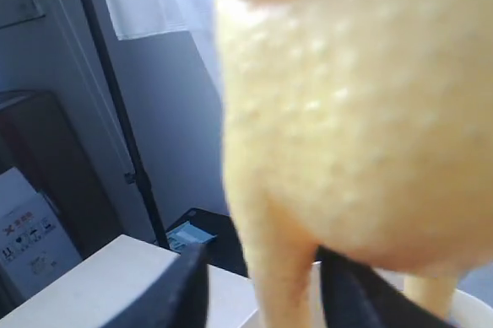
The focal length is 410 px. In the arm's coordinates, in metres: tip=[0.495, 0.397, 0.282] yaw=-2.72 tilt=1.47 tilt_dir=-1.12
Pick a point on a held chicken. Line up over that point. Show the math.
Held chicken: at (371, 126)
Going straight down, the gripper lands: below the picture
Offset right in the picture ≈ 0.029 m
Offset up in the picture ≈ -0.026 m (measured parallel to the ground, though from here the point appears above the landing spot)
Picture right, in the arm's axes = (cos(yaw), sin(yaw)) = (cos(-2.72), sin(-2.72)) = (-0.912, -0.409)
Picture up, in the arm's axes = (-sin(yaw), cos(yaw)) = (0.409, -0.912)
Move = offset right × picture right + offset up × picture up = 0.029 × (-0.912, -0.409) + (-0.026) × (0.409, -0.912) = (-0.037, 0.012) m
Goal = tip + move = (0.495, 0.397) + (-0.037, 0.012) = (0.458, 0.409) m
Length of the move = √((-0.037)² + 0.012²) = 0.039 m
Lined up before the move (within 0.02 m)? 0.039 ≥ 0.02, so no
